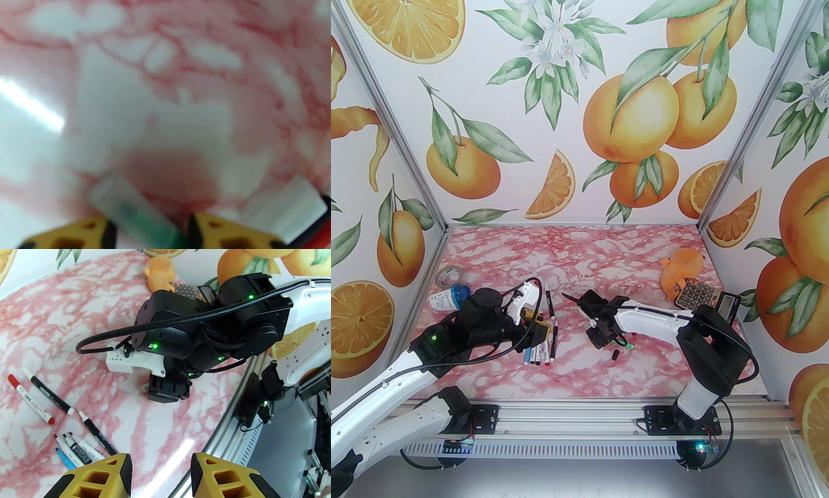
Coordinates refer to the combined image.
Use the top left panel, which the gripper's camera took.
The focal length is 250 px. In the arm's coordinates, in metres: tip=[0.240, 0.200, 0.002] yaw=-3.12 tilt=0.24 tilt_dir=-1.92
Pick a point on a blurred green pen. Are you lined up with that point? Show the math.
Blurred green pen: pixel (138, 218)
Going straight down, the gripper lands at: (158, 226)
Gap right in the picture: about -0.008 m
Gap up in the picture: about 0.011 m
Picture right, in the arm's axes = (cos(yaw), sin(yaw)) = (cos(-3.12), sin(-3.12)) = (-1.000, -0.022)
Picture up, in the arm's axes = (-sin(yaw), cos(yaw)) = (0.022, -1.000)
Move = gap right * picture right + gap up * picture up = -0.008 * (-1.000, -0.022) + 0.011 * (0.022, -1.000) = (0.008, -0.011) m
New position = tip + move = (0.240, 0.200) + (0.008, -0.011) = (0.248, 0.189) m
Distance to move = sqrt(0.008^2 + (-0.011)^2) = 0.014 m
Lined up (within 0.02 m)? 0.014 < 0.02, so yes
